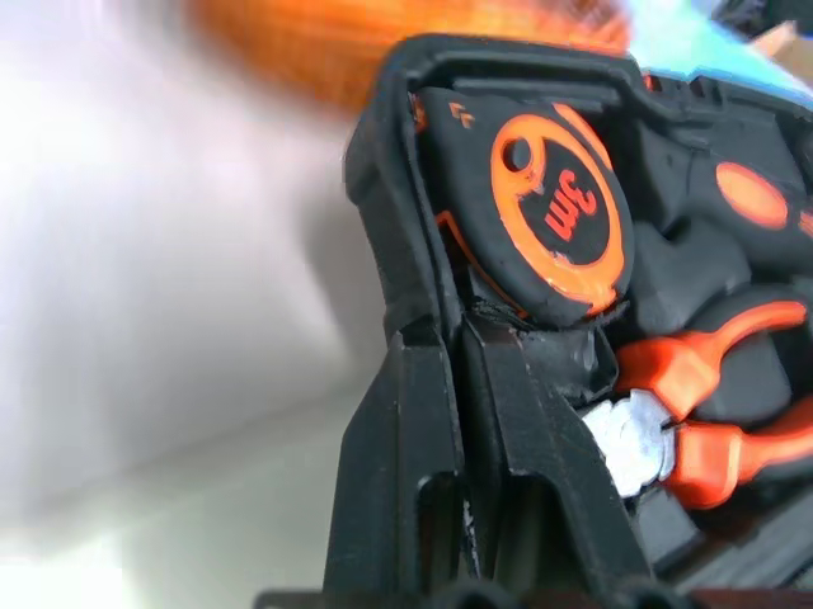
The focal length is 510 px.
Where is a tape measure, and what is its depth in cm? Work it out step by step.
Pixel: (524, 184)
Edge pixels: (488, 97), (574, 322)
Apparent span = √((574 − 488)² + (322 − 97)²) = 241 px
Actual span ≈ 5.3 cm
Distance = focal length × actual span ÷ apparent span = 510 × 5.3 ÷ 241 = 11.2 cm
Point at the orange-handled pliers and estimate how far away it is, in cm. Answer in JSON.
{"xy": [648, 440], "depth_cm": 10.9}
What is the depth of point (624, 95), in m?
0.134
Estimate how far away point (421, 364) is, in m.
0.077
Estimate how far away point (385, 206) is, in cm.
9.8
